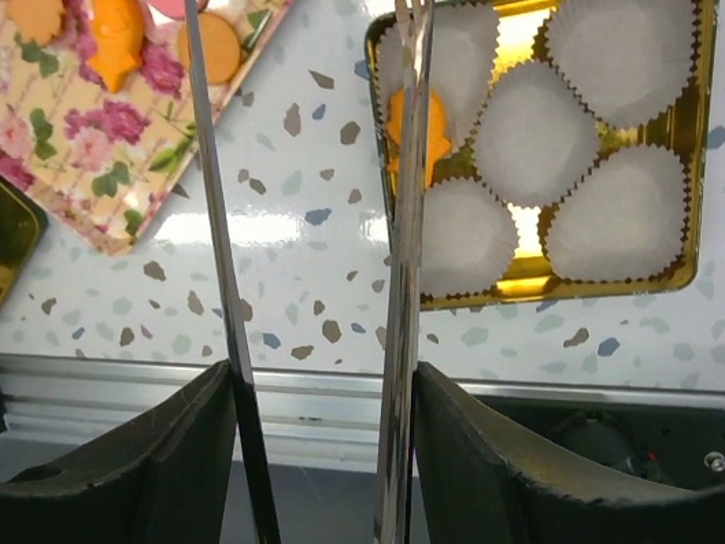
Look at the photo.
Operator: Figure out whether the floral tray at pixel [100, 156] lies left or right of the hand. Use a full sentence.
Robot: For alignment with the floral tray at pixel [100, 156], the direction of travel is left.
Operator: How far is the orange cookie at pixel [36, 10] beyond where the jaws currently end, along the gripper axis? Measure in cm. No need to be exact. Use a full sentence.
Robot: Along the tool axis, the orange cookie at pixel [36, 10] sits beyond the tool tip by 29 centimetres.
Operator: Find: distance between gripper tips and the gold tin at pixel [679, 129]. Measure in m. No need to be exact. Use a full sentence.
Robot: The gap between the jaw tips and the gold tin at pixel [679, 129] is about 0.27 metres.
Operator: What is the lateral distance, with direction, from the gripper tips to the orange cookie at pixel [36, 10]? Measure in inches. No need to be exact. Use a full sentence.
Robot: Laterally, the orange cookie at pixel [36, 10] lies away from the gripper tips by 7 inches left.
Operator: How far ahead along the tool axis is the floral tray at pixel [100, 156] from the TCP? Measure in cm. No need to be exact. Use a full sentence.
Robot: Projected onto the approach axis, the distance from the fingertips to the floral tray at pixel [100, 156] comes to 26 centimetres.
